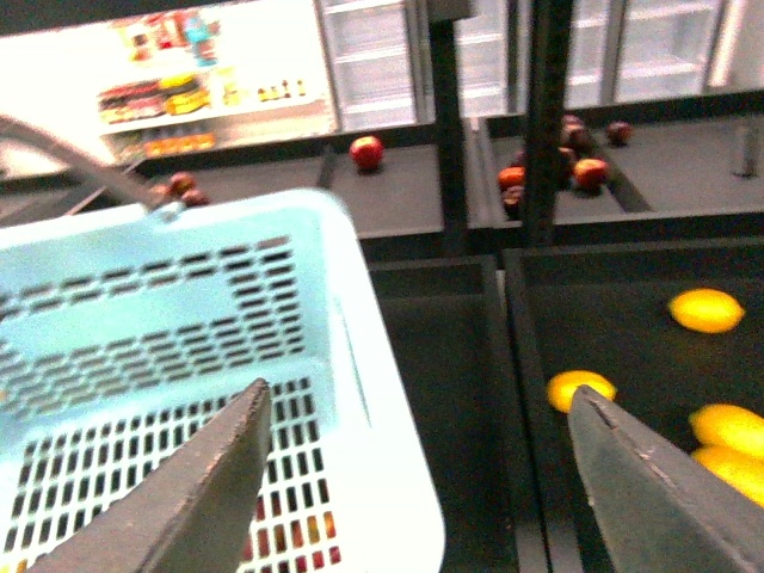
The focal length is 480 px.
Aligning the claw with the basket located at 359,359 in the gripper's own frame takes 2.1 cm to the left and 9.8 cm down.
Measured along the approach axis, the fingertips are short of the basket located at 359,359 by 13.8 cm.
